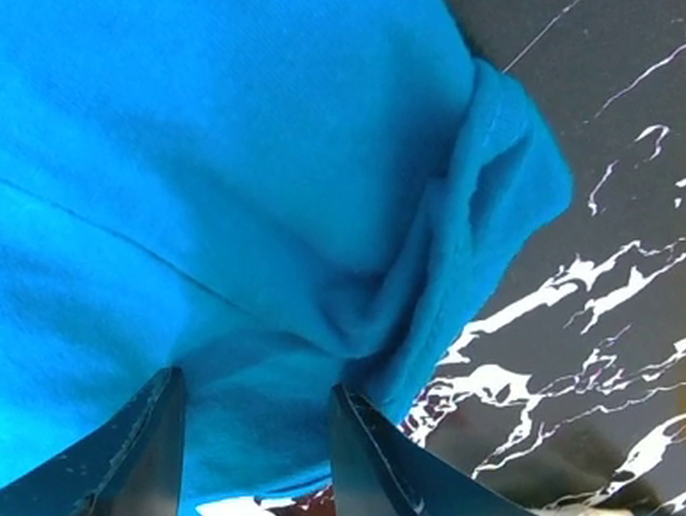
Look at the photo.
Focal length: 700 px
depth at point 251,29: 11.3 cm
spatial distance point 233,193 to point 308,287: 2.7 cm
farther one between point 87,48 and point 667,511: Point 667,511
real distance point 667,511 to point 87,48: 26.8 cm
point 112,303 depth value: 13.6 cm
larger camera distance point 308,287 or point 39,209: Point 308,287
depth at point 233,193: 12.9 cm
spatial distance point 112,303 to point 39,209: 2.5 cm
